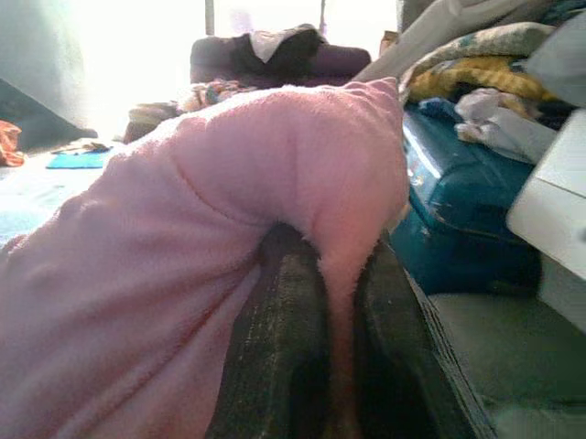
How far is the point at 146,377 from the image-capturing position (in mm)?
82

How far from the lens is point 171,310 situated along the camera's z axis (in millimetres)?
90

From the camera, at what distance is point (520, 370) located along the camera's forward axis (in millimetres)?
448

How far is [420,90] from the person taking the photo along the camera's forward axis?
3.031 feet

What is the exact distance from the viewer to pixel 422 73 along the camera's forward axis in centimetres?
93.2

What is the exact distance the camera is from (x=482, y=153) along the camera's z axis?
0.683 metres

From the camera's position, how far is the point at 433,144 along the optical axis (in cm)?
73.4

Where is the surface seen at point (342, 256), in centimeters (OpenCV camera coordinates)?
(0.9, 0.8, 6.9)

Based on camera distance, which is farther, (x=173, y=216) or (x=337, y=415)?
(x=173, y=216)

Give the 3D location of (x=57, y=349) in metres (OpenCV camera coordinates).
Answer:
(-0.052, 0.030, 0.081)

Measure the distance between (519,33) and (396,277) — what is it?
2.718ft

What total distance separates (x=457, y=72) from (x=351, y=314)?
918 mm

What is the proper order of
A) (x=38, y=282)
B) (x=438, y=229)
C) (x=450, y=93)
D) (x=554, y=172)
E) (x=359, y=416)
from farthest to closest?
(x=450, y=93) > (x=438, y=229) > (x=554, y=172) > (x=38, y=282) > (x=359, y=416)

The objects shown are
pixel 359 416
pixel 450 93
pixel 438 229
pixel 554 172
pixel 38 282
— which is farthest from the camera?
pixel 450 93

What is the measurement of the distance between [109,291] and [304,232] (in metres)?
0.049

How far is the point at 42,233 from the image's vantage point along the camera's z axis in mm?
105

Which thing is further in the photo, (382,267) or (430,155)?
(430,155)

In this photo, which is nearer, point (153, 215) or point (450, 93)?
point (153, 215)

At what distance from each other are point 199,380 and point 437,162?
2.185ft

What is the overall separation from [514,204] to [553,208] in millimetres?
87

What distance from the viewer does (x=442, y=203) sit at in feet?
2.011

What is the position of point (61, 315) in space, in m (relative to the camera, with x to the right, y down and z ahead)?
(-0.053, 0.024, 0.084)

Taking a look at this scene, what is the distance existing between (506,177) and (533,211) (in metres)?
0.101
